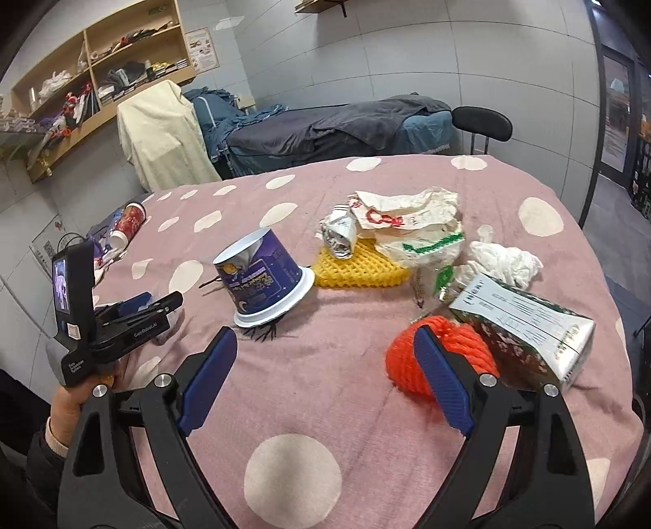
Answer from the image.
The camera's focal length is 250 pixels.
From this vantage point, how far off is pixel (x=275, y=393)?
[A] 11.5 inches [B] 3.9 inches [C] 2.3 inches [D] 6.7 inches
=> [D] 6.7 inches
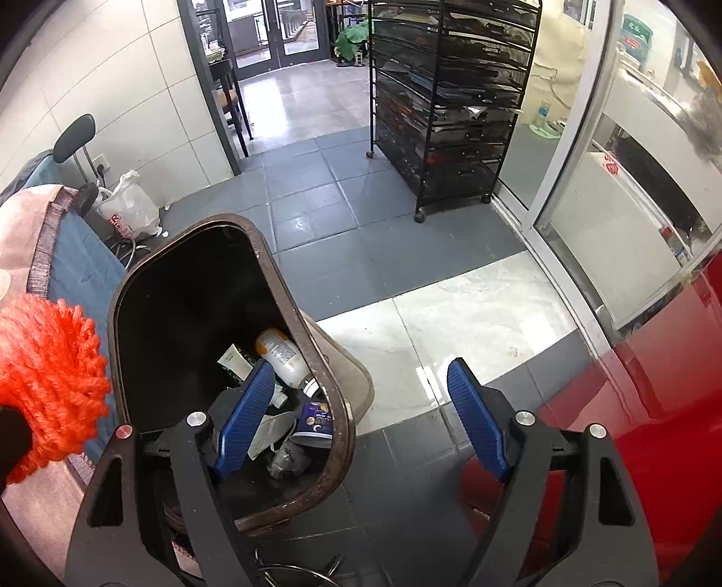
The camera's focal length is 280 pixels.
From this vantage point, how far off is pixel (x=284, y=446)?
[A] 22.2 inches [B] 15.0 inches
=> [B] 15.0 inches
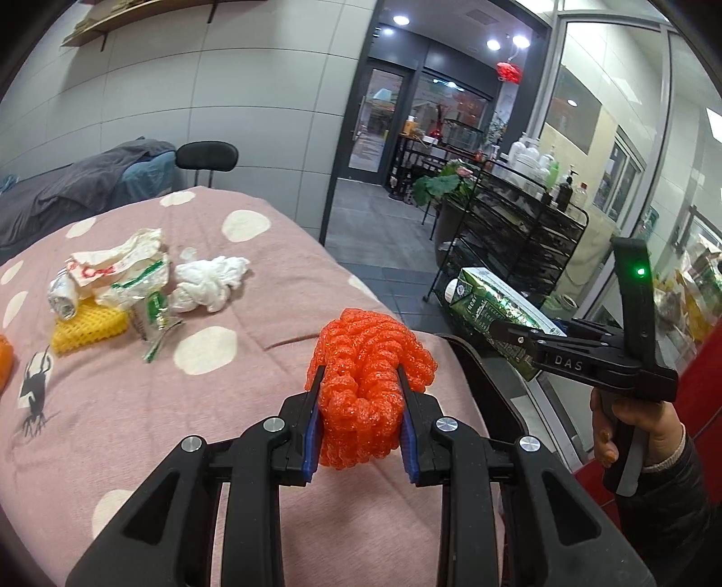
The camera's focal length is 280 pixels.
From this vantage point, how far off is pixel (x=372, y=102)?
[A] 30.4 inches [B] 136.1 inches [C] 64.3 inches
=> [B] 136.1 inches
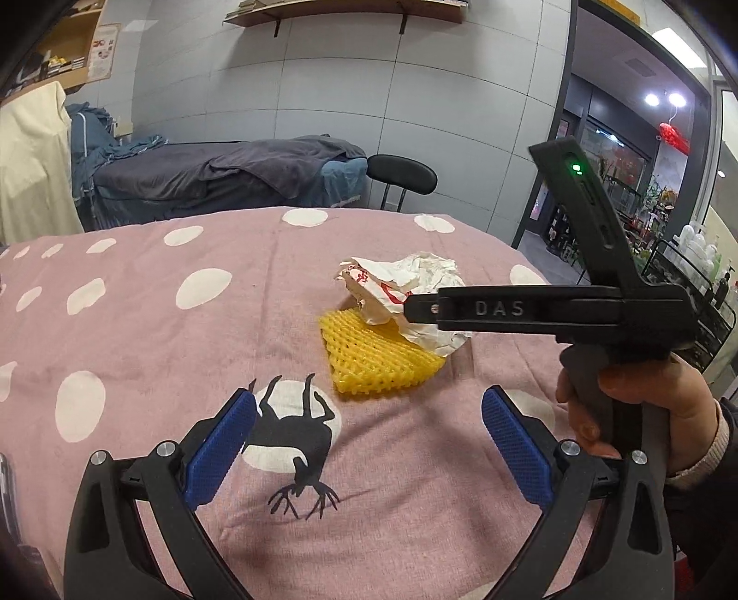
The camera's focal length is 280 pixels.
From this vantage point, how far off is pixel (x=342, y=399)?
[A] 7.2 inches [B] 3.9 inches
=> [A] 7.2 inches
